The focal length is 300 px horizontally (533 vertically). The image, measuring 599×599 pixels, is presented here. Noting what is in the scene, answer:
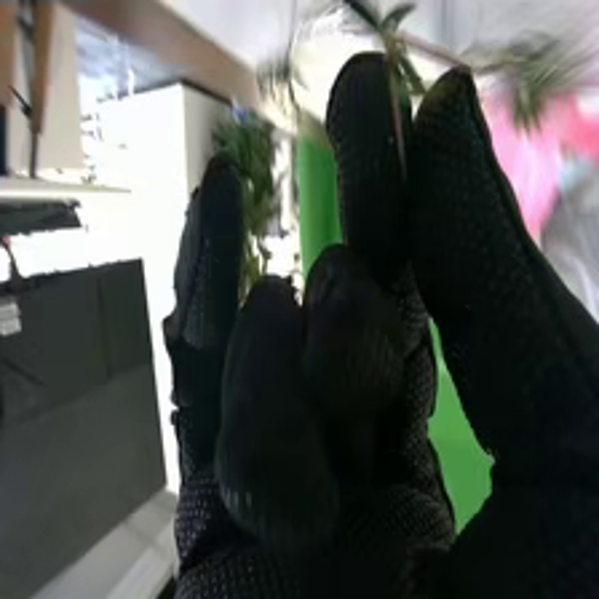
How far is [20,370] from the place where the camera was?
0.59 meters

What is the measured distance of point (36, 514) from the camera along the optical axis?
23.83 inches

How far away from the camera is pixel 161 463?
0.78 m

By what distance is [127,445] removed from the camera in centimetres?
72.2

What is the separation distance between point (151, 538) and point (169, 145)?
6.570 ft

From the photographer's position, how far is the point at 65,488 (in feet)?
2.10

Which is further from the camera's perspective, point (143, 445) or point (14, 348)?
point (143, 445)

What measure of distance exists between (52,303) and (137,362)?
0.605ft

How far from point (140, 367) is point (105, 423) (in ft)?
0.33

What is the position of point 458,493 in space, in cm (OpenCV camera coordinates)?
(67.7, 47.7, 130.1)

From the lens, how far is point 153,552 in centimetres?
270.1

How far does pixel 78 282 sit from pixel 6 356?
14.0 centimetres

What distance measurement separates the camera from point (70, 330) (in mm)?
647

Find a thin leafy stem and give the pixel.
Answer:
(399, 113)

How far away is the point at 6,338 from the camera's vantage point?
1.894 ft

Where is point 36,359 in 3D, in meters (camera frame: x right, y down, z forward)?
(-0.539, 0.071, 0.606)
